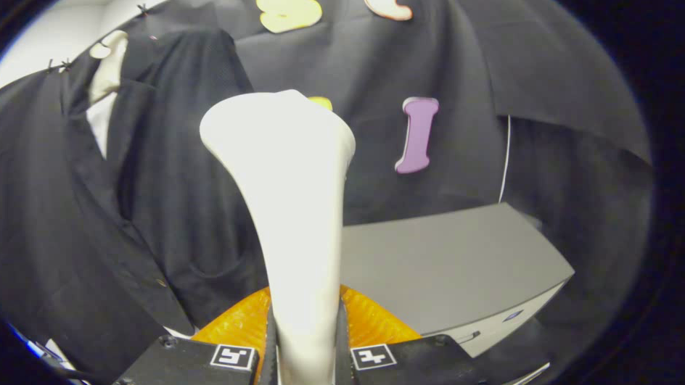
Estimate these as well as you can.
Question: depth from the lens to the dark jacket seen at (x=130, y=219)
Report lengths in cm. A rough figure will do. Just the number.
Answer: 25

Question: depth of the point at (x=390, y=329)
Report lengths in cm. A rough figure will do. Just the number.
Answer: 9

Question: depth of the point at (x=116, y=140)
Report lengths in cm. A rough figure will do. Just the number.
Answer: 21

